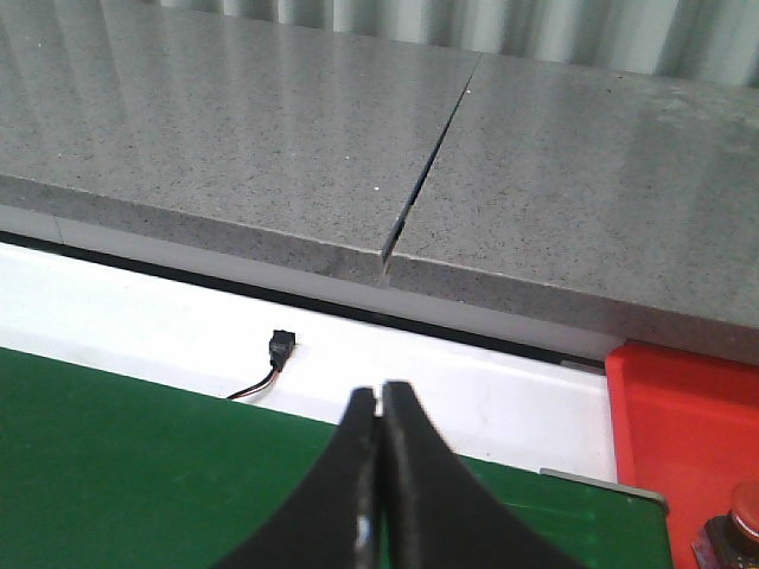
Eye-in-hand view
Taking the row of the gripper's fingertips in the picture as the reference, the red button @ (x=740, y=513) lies below it.
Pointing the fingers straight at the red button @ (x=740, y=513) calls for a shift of 21.8cm to the right and 19.3cm down.
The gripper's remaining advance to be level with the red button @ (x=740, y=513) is 18.7cm.
